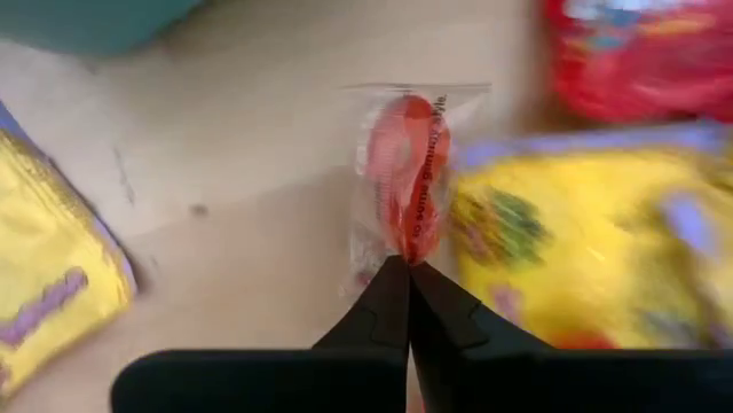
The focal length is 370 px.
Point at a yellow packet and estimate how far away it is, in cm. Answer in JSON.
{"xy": [578, 264], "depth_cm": 11.4}
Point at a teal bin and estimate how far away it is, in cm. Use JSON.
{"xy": [67, 26], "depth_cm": 10.0}
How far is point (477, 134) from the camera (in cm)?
12.4
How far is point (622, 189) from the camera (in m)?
0.11
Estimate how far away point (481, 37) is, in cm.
12.4
